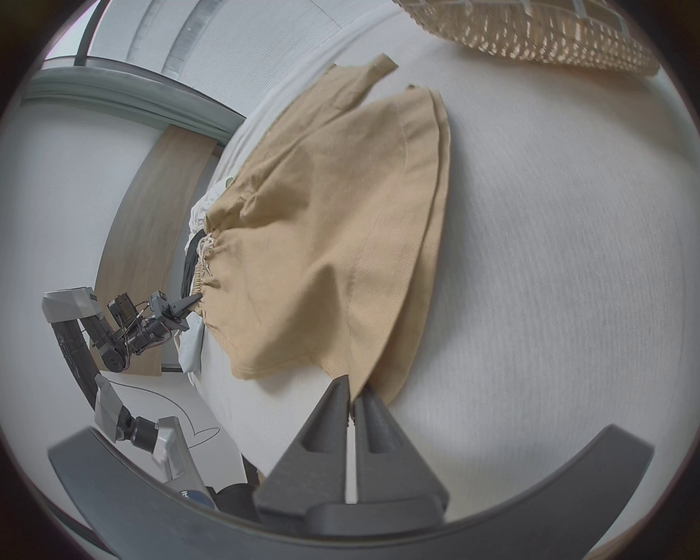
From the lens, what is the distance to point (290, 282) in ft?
0.502

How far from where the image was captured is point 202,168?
2.988ft

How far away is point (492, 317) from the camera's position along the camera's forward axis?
0.216 ft

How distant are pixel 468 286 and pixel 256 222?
0.222 metres

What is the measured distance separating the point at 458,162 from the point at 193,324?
60.3 cm

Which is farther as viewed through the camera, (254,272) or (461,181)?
(254,272)

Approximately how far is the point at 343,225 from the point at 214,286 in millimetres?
281

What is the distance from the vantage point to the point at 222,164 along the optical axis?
757mm

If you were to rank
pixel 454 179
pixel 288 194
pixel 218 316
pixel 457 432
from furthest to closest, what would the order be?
pixel 218 316 > pixel 288 194 > pixel 454 179 > pixel 457 432

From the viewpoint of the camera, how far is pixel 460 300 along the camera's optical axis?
7.6 cm

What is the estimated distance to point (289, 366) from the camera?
13.8 centimetres

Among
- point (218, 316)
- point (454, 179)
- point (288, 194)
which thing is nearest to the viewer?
point (454, 179)

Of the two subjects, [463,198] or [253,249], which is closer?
[463,198]

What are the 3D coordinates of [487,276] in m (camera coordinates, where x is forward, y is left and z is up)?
(0.069, -0.058, 0.002)

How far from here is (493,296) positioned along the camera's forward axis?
0.219ft

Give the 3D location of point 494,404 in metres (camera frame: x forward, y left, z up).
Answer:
(0.057, -0.060, -0.051)

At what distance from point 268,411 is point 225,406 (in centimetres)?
17.5

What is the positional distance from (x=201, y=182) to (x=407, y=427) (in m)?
1.511

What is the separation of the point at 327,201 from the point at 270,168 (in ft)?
0.379

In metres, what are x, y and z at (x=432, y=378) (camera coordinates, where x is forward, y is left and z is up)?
(0.077, -0.038, -0.045)

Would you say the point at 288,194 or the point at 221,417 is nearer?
the point at 288,194

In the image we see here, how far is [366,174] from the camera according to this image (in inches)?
4.25

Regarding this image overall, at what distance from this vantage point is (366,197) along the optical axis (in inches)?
4.28
